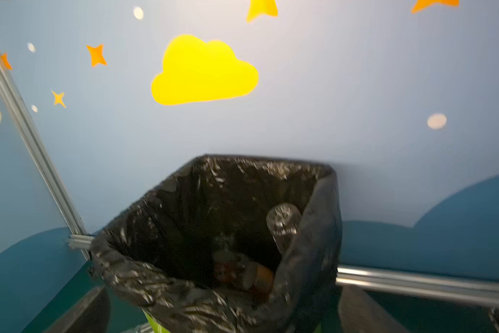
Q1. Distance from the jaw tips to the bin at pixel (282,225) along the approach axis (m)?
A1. 0.241m

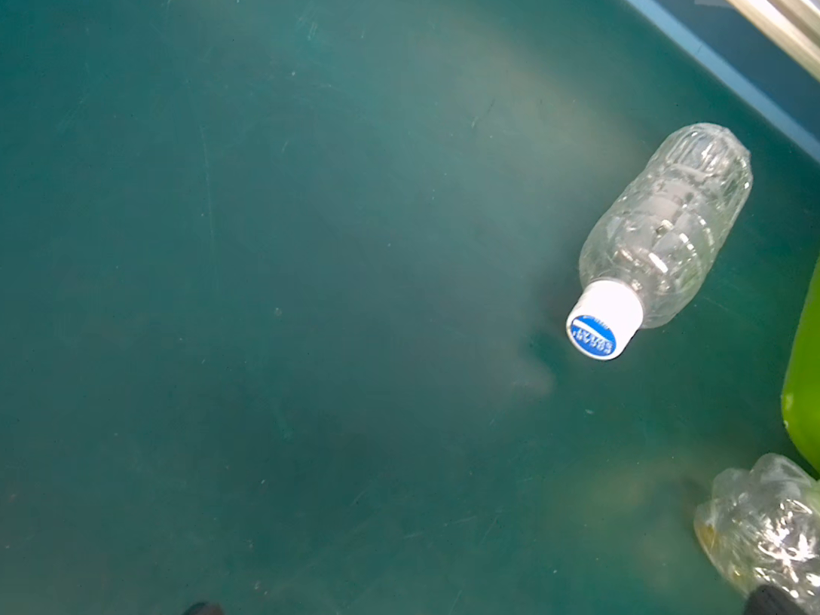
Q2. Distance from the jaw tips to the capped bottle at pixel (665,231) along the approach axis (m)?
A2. 0.161m

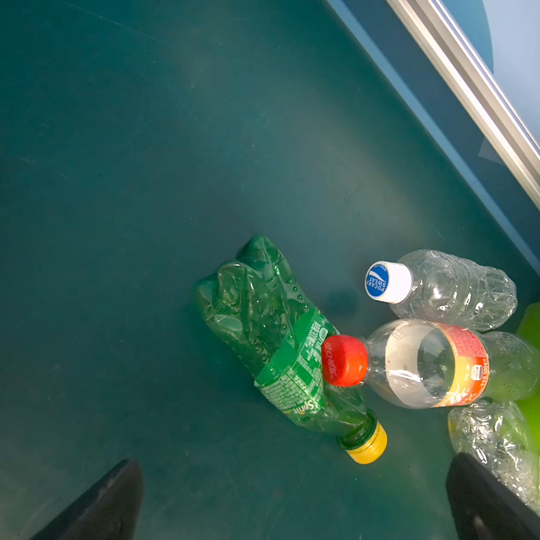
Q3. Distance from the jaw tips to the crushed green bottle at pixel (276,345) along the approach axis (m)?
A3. 0.070m

